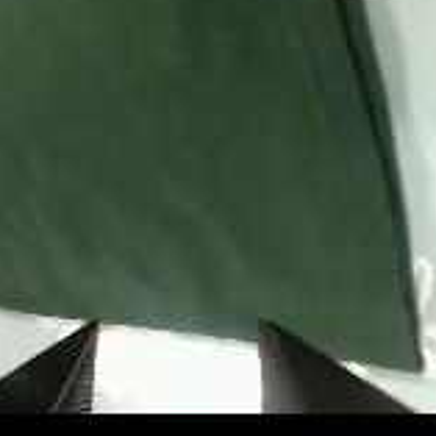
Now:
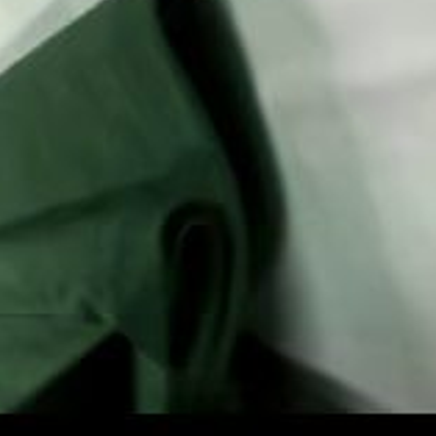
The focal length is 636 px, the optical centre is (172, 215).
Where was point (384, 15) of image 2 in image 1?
out of view
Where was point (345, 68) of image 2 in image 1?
out of view
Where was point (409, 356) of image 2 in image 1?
out of view
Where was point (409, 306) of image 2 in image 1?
out of view
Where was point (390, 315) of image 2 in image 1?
out of view
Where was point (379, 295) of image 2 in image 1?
out of view
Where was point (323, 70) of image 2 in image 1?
out of view
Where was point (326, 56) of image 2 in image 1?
out of view
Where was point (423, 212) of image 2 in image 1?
out of view
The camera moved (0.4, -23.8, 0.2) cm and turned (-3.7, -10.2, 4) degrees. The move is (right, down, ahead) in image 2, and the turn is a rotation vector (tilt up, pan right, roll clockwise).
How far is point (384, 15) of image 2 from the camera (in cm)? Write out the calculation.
Match in image 1: out of view, so can't triangulate
Estimated depth: about 10.5 cm
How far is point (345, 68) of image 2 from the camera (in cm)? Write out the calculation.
Match in image 1: out of view, so can't triangulate
Estimated depth: about 11.5 cm
